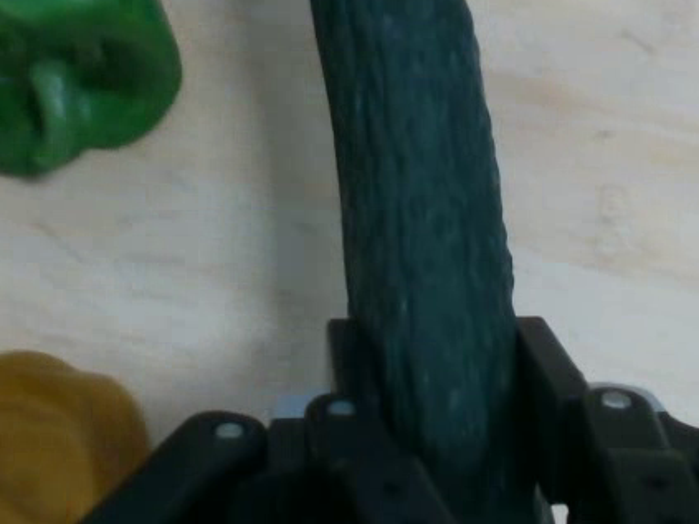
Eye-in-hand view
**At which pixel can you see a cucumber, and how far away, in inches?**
column 410, row 164, 7.1 inches

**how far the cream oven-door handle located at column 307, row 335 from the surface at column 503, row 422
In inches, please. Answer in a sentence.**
I'd need a view that shows the cream oven-door handle, and this one doesn't.

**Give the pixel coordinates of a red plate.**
This image doesn't seem to have a red plate in it.

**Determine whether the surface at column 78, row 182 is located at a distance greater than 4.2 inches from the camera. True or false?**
True.

